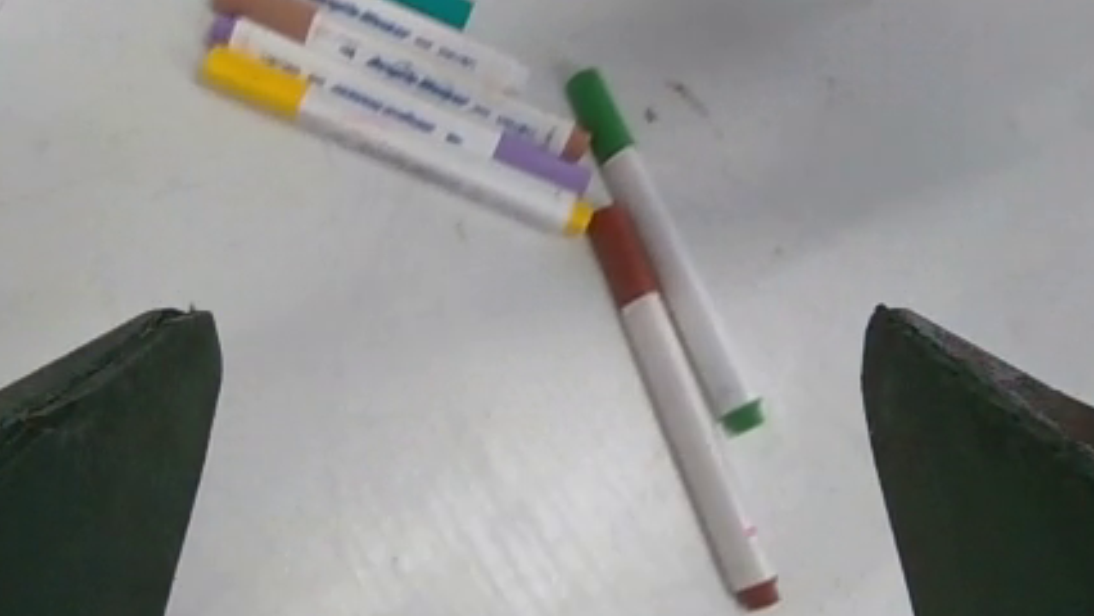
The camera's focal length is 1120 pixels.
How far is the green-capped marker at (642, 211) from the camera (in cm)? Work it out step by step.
Real size ≈ 12.3 cm
Opposite edges: (576, 73), (746, 429)
Apparent size = √((746 − 576)² + (429 − 73)²) = 395 px
Depth = focal length × real size ÷ apparent size = 1120 × 12.3 ÷ 395 = 34.9 cm
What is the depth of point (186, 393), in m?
0.138
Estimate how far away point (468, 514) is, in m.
0.301
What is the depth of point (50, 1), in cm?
32.9
